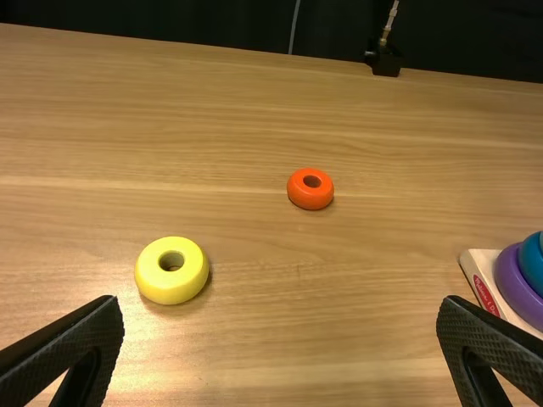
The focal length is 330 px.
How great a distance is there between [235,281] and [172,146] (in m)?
0.173

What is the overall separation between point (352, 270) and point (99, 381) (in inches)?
8.48

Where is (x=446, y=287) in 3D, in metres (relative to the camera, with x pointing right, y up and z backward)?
(0.137, -0.068, -0.262)

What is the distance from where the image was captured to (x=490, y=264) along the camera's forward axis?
25.9 cm

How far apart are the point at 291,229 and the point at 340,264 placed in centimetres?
5.0

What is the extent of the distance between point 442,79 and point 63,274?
2.089 ft

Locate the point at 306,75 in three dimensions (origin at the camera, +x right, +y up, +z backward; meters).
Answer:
(0.051, 0.199, -0.520)

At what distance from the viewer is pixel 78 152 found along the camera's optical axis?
0.317 metres

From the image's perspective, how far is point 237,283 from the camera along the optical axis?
0.239 meters

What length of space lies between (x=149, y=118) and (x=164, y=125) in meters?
0.021

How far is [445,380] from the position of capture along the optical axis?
209mm

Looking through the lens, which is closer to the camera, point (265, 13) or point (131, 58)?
point (131, 58)

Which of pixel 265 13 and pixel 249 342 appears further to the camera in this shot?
pixel 265 13

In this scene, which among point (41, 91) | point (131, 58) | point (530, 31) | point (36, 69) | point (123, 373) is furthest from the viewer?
point (530, 31)

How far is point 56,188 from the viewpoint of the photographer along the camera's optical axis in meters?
0.280

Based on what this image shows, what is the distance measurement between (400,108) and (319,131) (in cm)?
16.0

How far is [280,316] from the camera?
0.738 feet

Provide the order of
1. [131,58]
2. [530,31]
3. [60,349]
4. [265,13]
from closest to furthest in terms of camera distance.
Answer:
[60,349], [131,58], [265,13], [530,31]

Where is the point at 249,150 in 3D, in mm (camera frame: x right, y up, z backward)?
(-27, 55, -356)

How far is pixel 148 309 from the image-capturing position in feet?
0.706

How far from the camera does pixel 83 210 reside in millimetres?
267

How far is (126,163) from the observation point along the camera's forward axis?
315mm

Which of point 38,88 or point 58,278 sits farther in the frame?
point 38,88
